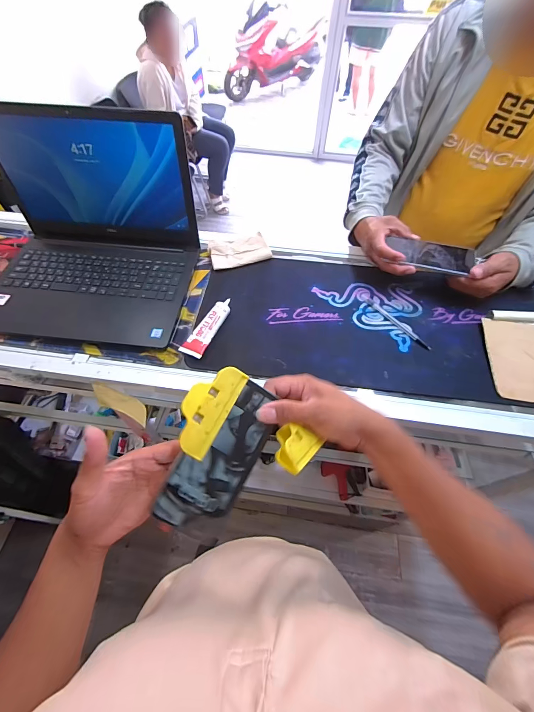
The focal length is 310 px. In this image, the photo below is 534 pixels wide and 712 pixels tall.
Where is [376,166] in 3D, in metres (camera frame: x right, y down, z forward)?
(0.265, -0.463, 0.722)

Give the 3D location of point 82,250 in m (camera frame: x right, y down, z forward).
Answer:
(-0.397, -0.231, 0.646)

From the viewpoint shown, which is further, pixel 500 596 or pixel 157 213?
pixel 157 213

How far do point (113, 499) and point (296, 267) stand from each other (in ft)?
1.709

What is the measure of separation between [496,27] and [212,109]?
227.9 cm

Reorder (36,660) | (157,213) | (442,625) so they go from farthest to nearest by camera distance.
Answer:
(442,625)
(157,213)
(36,660)

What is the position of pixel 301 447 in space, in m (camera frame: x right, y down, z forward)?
(0.036, 0.094, 0.338)

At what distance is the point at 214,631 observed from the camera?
0.254 m

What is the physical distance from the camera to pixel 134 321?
21.72 inches

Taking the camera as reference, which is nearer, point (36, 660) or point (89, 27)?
point (36, 660)

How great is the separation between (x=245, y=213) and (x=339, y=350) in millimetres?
2134

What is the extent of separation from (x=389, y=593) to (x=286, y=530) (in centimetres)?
41.7

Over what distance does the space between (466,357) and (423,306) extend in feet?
0.403

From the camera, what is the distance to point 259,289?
2.028ft

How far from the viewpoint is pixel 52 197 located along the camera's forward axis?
0.581m

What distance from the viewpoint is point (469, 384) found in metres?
0.521

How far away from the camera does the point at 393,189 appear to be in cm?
79.1

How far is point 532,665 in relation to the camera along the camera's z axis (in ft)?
0.813

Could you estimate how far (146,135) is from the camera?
48.5cm

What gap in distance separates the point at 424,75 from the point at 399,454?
31.04 inches

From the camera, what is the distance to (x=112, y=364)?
52.4cm

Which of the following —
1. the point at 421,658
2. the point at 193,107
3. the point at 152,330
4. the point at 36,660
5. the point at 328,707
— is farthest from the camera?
the point at 193,107

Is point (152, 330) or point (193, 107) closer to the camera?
point (152, 330)
